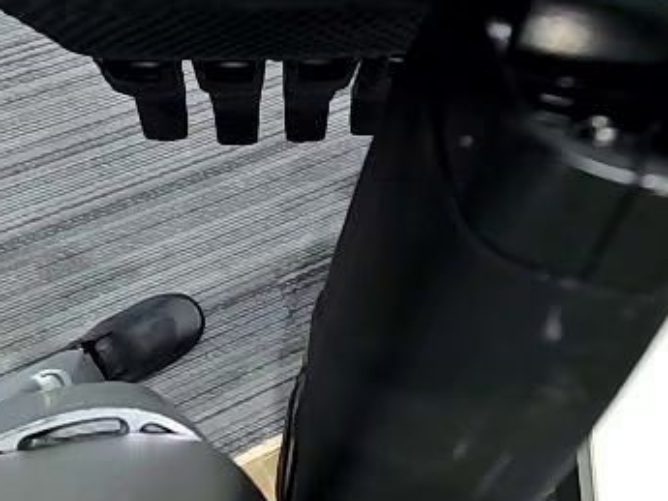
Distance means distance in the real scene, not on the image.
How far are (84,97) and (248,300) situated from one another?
282 mm

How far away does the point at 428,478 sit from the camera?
0.229 feet

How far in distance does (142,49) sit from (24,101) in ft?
1.98

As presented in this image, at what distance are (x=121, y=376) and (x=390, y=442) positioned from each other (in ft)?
1.72

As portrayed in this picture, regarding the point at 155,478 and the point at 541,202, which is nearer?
the point at 541,202

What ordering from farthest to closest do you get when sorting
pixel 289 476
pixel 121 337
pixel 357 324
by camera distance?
pixel 121 337
pixel 289 476
pixel 357 324

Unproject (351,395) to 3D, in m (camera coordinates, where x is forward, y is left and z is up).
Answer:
(0.070, -0.002, -0.017)

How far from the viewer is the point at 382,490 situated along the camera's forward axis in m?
0.07

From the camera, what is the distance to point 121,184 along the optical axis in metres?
0.60

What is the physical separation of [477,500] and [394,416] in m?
0.01

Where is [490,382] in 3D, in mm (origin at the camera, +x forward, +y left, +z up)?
(57, -14, -12)

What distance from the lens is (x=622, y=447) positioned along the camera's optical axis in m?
0.28

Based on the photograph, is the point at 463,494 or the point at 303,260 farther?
the point at 303,260

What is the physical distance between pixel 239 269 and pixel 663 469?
425mm

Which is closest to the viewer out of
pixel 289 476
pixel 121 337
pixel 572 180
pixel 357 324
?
pixel 572 180

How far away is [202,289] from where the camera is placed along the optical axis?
60.8cm

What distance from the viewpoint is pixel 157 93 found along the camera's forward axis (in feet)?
0.37

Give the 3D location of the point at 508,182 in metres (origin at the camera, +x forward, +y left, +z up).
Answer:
(0.046, -0.013, 0.005)

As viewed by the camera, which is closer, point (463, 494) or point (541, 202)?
point (541, 202)

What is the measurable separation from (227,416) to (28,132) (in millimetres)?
361

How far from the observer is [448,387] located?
0.06 metres

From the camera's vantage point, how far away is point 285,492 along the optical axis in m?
0.09

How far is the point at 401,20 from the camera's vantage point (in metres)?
0.07
